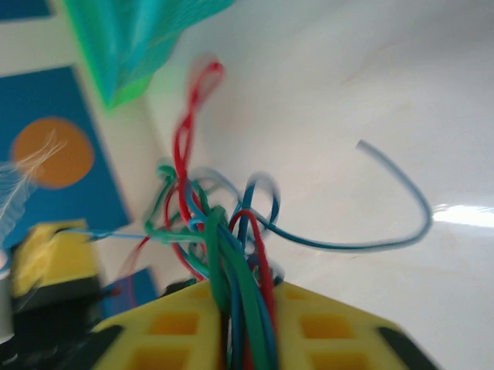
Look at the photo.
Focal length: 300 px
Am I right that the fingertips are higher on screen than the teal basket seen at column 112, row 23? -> No.
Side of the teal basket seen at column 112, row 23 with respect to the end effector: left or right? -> Hmm, left.
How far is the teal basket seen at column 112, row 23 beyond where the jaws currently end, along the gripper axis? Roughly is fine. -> Still 22 cm.
